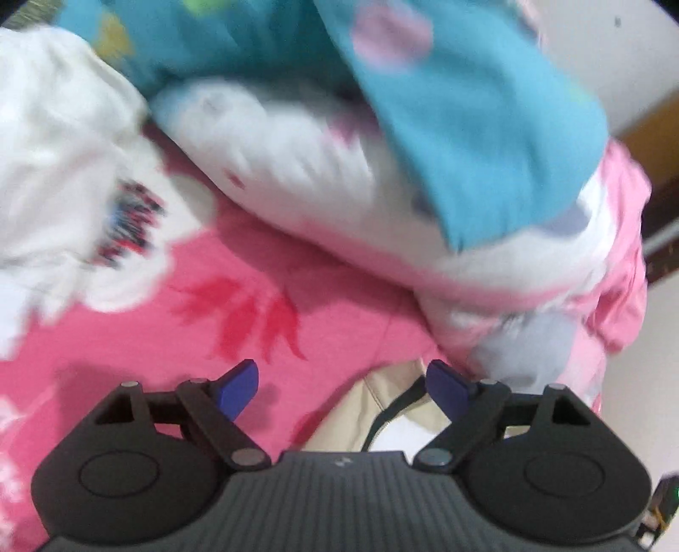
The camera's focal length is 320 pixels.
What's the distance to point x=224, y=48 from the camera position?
That's 21.7 cm.
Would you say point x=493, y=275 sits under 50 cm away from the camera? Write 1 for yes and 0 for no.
1
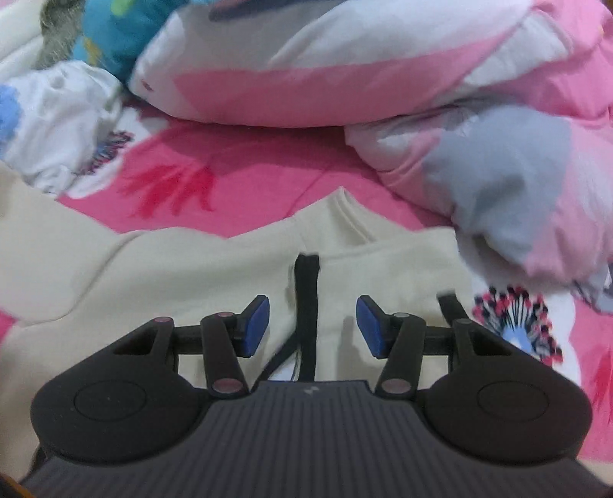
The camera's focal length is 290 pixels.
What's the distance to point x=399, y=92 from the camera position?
That's 21.5 cm.
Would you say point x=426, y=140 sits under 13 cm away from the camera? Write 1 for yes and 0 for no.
0
